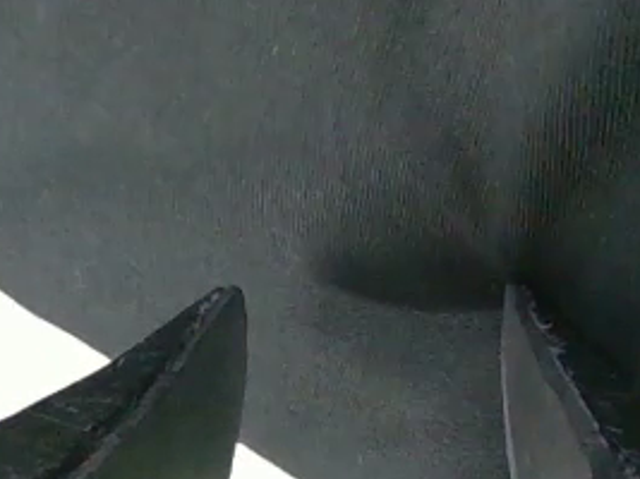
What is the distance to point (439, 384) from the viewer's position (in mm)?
154

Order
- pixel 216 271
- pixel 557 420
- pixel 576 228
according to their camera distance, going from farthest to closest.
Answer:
1. pixel 216 271
2. pixel 576 228
3. pixel 557 420

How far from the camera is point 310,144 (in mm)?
143

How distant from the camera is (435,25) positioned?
121 mm

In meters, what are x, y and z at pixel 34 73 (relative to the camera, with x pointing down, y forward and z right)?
(-0.030, 0.171, -0.050)

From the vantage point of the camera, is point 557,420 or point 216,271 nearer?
point 557,420

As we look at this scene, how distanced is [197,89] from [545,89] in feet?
0.200

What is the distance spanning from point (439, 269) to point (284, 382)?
0.047 metres

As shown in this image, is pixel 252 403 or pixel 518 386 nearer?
pixel 518 386

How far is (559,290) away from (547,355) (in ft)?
0.067

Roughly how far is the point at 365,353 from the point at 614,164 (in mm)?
61

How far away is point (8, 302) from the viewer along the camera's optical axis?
30.7 centimetres

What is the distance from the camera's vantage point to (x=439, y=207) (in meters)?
0.134

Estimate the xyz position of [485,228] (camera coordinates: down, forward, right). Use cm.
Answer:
(-0.2, 13.1, 2.3)

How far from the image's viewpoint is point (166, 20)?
14.9 centimetres

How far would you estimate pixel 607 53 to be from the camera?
0.106 meters

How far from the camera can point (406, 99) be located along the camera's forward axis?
129 mm

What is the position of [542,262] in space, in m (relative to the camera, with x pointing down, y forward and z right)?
(0.003, 0.128, 0.031)

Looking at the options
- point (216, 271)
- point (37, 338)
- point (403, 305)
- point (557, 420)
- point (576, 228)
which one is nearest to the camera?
point (557, 420)

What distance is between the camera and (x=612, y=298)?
12.3 cm

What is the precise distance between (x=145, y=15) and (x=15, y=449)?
3.28 inches
